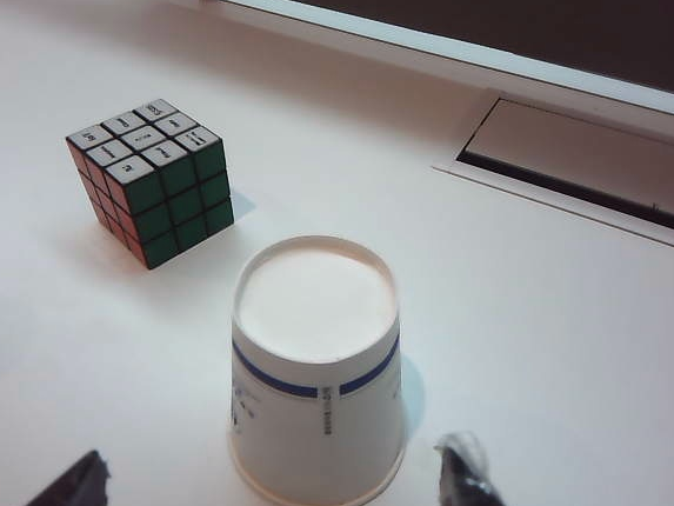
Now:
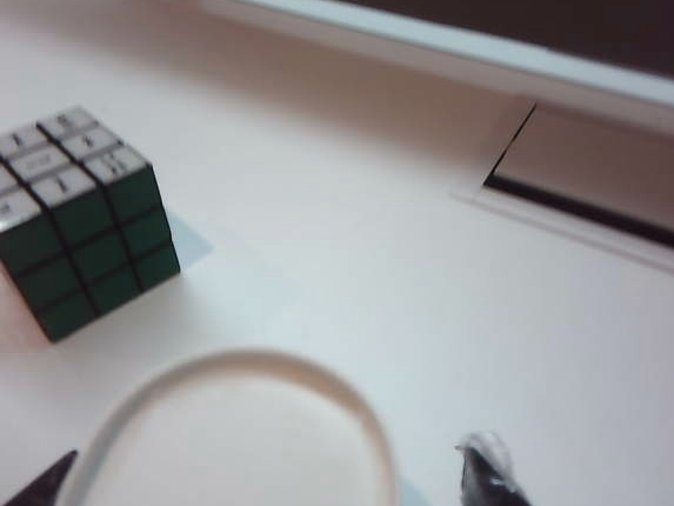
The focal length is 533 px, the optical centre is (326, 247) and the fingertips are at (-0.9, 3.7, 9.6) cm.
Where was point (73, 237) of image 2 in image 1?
[171, 189]
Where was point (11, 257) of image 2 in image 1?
[134, 201]
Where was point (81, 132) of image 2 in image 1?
[168, 117]
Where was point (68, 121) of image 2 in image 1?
[157, 109]
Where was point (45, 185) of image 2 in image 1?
[152, 152]
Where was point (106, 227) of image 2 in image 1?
[191, 184]
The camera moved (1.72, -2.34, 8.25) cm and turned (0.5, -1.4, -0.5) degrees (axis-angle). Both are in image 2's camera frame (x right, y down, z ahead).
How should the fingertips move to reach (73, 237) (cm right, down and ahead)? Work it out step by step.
Same point in image 1: (171, 189)
Lens distortion: small
Corrected for the turn = (171, 189) rotated by (-0.5, 1.4, 0.5) degrees = (186, 193)
Shift in x = 186 - 73 = 113 px
Pixels from centre = 186 - 326 = -140 px
Depth = (focal length * move right - pixels from centre * move ahead) / shift = (533 * 1.72 - (-140) * 8.25) / 113 = (916.76 - (-1155)) / 113 = 2071.76 / 113 = 18.3 cm
Right of the camera = (x - centre x) * depth / focal length = (73 - 326) * 18.3 / 533 = -8.7 cm
Down from the camera = (y - centre y) * depth / focal length = (237 - 247) * 18.3 / 533 = -0.3 cm
Offset = (right, down, depth) - fingertips = (-8.7, -0.3, 18.3) - (-0.9, 3.7, 9.6) = (-7.8, -4.0, 8.7) cm
If I closed now, would that point be between the fingertips? no
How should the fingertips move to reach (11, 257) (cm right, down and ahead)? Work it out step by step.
Same point in image 1: (134, 201)
Lens distortion: small
Corrected for the turn = (134, 201) rotated by (-0.5, 1.4, 0.5) degrees = (149, 204)
Shift in x = 149 - 11 = 138 px
Pixels from centre = 149 - 326 = -177 px
Depth = (focal length * move right - pixels from centre * move ahead) / shift = (533 * 1.72 - (-177) * 8.25) / 138 = (916.76 - (-1460.25)) / 138 = 2377.01 / 138 = 17.2 cm
Right of the camera = (x - centre x) * depth / focal length = (11 - 326) * 17.2 / 533 = -10.2 cm
Down from the camera = (y - centre y) * depth / focal length = (257 - 247) * 17.2 / 533 = 0.3 cm
Offset = (right, down, depth) - fingertips = (-10.2, 0.3, 17.2) - (-0.9, 3.7, 9.6) = (-9.3, -3.4, 7.6) cm
If I closed now, would that point be between the fingertips? no
